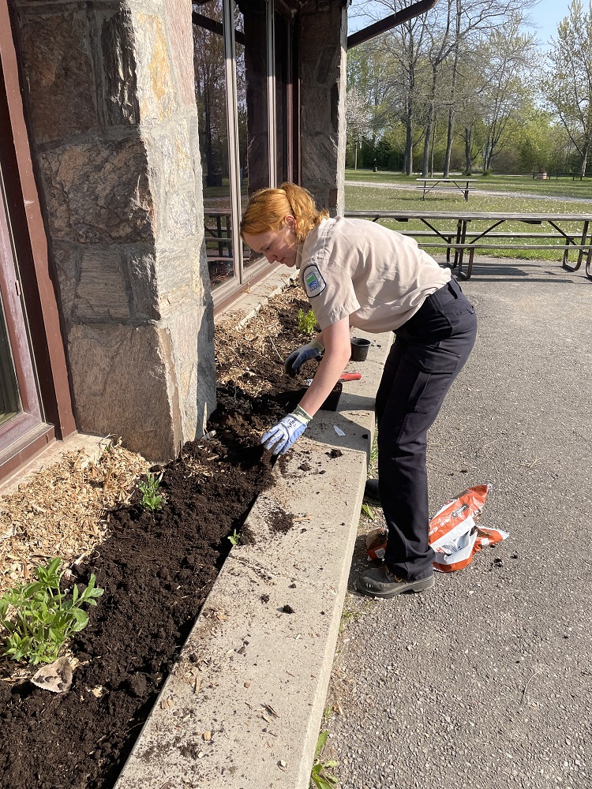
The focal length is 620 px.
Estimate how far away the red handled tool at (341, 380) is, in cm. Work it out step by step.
Edges: (305, 384), (361, 375)
Physical size across the line of sight ≈ 35.3 cm
Size in the image = √((361 - 305)² + (384 - 375)²) = 57 px
Distance = focal length × physical size / size in the image = 620 × 35.3 / 57 = 384.0 cm
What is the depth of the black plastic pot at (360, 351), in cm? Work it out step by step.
Edges: (359, 337), (359, 362)
Physical size across the line of sight ≈ 16.5 cm
Size in the image = 362 - 337 = 25 px
Distance = focal length × physical size / size in the image = 620 × 16.5 / 25 = 409.2 cm
